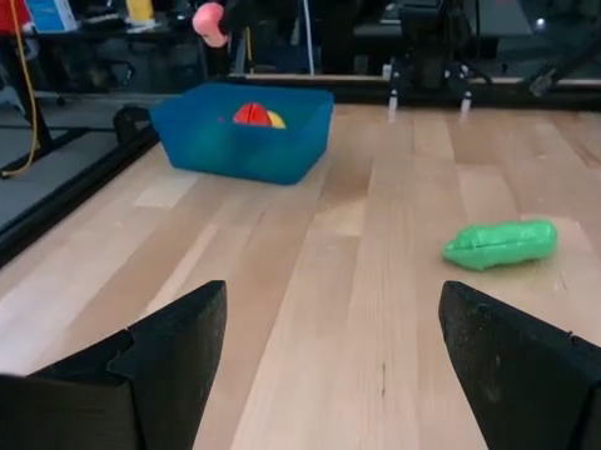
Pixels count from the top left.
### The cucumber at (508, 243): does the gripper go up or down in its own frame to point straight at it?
It's down.

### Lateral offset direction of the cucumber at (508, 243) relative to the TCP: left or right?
Pretty sure it's right.

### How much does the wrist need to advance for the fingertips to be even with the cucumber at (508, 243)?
About 18.0 centimetres.

